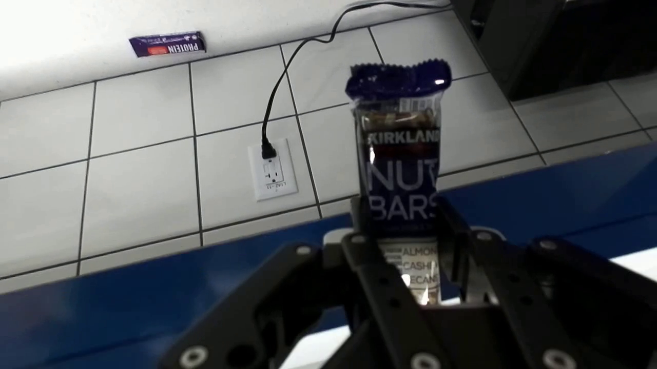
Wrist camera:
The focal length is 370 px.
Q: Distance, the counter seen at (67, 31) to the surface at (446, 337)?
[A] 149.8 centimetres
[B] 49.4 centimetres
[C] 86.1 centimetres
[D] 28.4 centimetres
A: C
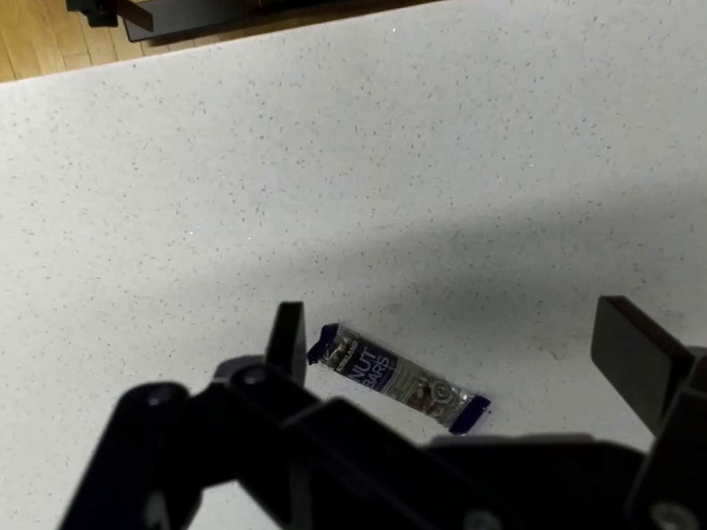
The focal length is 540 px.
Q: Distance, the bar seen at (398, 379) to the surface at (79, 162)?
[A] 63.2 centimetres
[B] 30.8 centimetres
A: B
